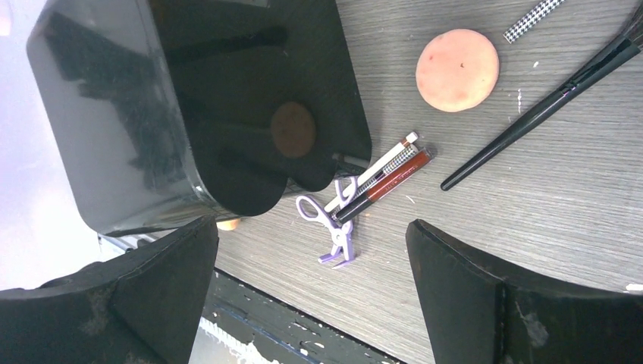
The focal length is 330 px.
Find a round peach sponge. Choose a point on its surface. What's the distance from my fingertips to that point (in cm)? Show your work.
Where the fingertips would meet: pixel (310, 225), depth ≈ 14.9 cm
Round peach sponge: pixel (459, 64), depth ≈ 23.8 cm
Forward = object depth − fingertip depth = 23.8 − 14.9 = 8.9 cm
Right of the fingertips ≈ 10.6 cm
Down from the fingertips ≈ -10.7 cm
Total distance = √(forward² + right² + down²) = √(8.9² + 10.6² + (-10.7)²) = 17.5 cm
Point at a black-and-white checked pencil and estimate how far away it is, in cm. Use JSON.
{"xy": [516, 26], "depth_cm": 21.8}
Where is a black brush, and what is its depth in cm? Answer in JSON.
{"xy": [623, 48], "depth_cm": 19.1}
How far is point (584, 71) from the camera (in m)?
0.20
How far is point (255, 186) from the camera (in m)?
0.19
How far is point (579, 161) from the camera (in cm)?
21.9
